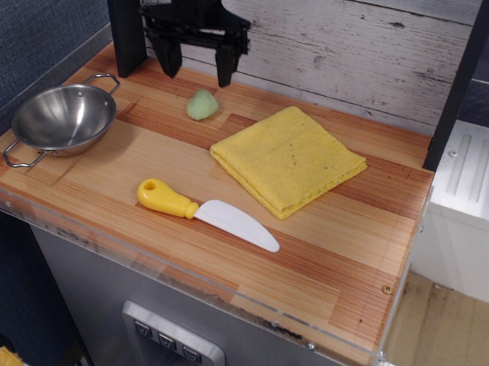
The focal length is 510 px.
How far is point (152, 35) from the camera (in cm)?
46.1
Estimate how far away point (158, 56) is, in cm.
48.1
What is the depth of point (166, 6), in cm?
45.9
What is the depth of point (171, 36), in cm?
46.7
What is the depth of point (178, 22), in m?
0.442
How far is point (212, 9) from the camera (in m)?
0.446
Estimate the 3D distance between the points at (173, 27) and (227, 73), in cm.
6.5
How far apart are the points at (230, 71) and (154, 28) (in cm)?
7.9
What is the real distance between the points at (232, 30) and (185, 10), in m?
0.042
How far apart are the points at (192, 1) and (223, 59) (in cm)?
5.9
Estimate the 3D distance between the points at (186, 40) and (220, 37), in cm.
3.2
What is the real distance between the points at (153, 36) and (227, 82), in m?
0.079
